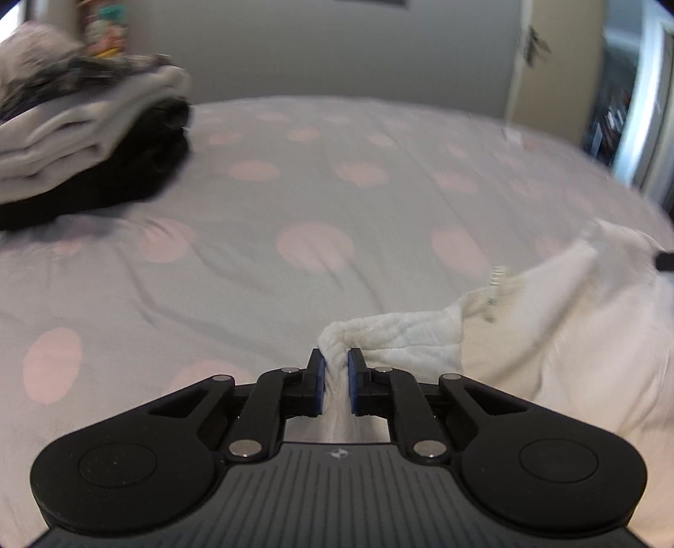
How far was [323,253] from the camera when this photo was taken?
28.8 centimetres

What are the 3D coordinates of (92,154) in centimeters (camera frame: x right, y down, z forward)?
(-28.5, -14.7, 25.2)

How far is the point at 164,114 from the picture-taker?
12.76 inches

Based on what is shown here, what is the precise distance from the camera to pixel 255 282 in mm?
253

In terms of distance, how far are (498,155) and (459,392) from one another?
750 millimetres

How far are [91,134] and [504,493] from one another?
0.40 m

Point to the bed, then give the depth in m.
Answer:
[320, 202], 0.361 m

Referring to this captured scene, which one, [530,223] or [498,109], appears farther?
[498,109]

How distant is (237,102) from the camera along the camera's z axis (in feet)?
2.81

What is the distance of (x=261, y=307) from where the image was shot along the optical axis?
0.769ft

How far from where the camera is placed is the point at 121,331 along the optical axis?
199mm

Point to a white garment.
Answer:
(569, 321)

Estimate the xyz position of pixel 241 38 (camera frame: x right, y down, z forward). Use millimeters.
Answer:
(-570, -1392, 1309)

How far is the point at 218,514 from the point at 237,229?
0.30 m

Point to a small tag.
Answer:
(495,283)

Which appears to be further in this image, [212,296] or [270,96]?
[270,96]

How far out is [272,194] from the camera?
0.37 m

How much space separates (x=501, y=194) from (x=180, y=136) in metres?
0.53

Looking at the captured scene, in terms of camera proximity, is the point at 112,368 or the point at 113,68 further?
the point at 113,68

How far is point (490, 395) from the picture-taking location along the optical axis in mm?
84
